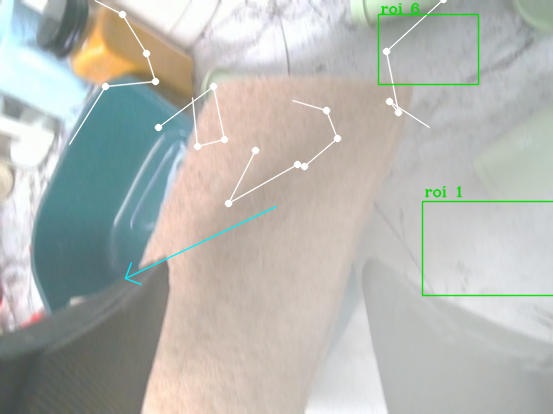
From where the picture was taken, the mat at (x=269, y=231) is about 15 cm away.
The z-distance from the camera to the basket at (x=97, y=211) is 33 cm.
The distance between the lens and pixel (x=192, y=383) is 15 cm.
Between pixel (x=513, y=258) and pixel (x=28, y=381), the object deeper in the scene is pixel (x=513, y=258).
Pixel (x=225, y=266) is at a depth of 16 cm.
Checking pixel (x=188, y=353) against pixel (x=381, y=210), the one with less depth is pixel (x=188, y=353).
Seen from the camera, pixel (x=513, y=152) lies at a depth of 15 cm.
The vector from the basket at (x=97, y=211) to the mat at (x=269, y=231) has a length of 23 cm.
